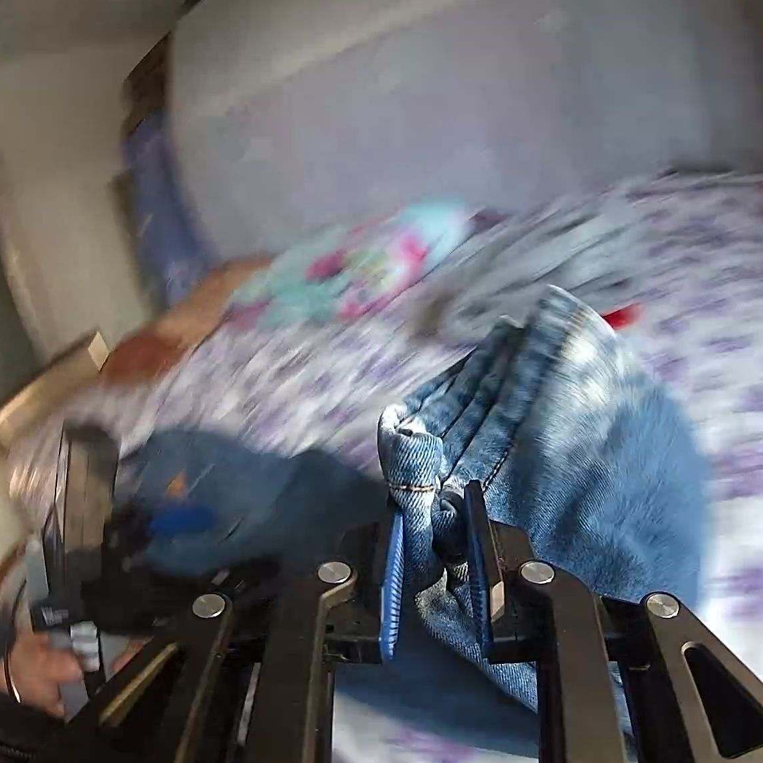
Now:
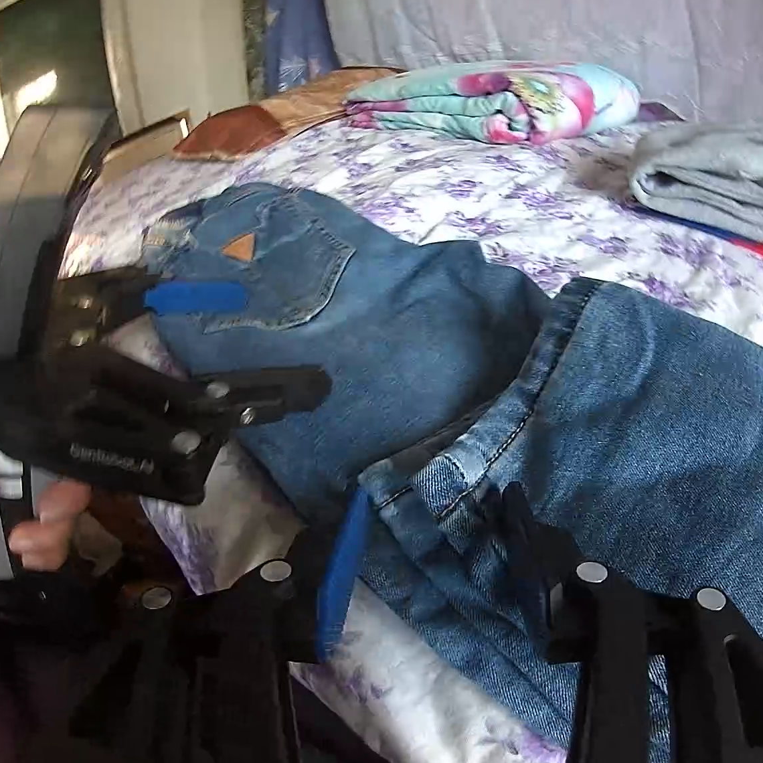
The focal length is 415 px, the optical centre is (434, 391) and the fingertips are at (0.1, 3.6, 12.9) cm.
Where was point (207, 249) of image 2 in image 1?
[156, 489]
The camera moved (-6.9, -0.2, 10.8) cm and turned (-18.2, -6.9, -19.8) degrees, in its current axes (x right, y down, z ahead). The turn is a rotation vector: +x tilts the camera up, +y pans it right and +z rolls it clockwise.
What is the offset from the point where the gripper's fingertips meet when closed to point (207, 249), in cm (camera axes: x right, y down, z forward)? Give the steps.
Match in image 1: (156, 489)
Lens distortion: too large to triangulate
Depth by eye ~ 23.4 cm
Right of the camera ~ -15.1 cm
Down from the camera ~ -9.4 cm
Offset = (right, down, depth) - fingertips = (-15.1, -9.4, 23.4) - (0.1, 3.6, 12.9) = (-15.2, -13.0, 10.5) cm
Between the fingers? no
